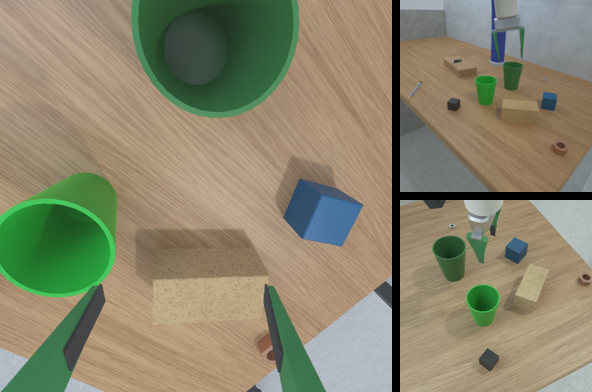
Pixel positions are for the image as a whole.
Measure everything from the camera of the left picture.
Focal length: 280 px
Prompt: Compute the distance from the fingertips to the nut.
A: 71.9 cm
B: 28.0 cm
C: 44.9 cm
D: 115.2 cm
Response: B: 28.0 cm

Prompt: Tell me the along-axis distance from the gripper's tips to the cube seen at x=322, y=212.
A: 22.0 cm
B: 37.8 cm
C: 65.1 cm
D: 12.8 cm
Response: D: 12.8 cm

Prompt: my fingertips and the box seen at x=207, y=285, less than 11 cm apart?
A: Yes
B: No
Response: B: No

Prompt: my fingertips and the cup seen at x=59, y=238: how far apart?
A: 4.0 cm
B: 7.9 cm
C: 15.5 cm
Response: C: 15.5 cm

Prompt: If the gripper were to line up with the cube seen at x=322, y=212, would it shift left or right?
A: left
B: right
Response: B: right

